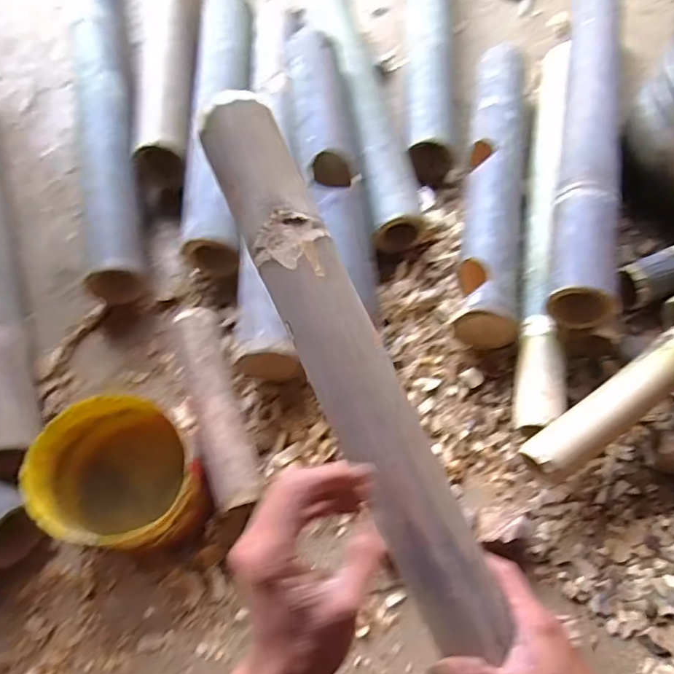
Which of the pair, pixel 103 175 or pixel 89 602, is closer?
pixel 89 602

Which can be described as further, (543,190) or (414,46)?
(414,46)

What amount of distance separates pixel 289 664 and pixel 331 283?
239 mm

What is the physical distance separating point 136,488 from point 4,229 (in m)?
0.393

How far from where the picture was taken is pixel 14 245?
0.775 m

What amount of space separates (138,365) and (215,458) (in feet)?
0.649

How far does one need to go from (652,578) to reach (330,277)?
1.529 feet

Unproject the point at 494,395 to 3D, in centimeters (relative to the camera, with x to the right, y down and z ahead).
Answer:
(19.3, 7.4, 61.4)

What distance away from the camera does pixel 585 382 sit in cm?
61.2

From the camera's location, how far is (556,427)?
49.9 centimetres

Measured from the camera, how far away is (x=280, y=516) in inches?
10.51

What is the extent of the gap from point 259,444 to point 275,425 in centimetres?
2.9

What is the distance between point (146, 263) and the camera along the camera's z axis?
28.96 inches

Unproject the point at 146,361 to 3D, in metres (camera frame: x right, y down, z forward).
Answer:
(-0.229, 0.040, 0.707)

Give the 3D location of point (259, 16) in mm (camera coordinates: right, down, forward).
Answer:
(-101, -463, 902)

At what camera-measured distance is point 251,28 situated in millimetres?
911

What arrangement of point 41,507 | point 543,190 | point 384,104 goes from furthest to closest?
point 384,104, point 543,190, point 41,507

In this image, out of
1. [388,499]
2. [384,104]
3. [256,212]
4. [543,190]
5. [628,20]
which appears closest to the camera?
[388,499]

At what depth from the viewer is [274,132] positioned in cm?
40.6

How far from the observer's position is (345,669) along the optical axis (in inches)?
19.60

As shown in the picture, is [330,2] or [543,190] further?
[330,2]

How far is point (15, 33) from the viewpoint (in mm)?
993

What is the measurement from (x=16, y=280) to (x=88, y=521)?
34.0cm
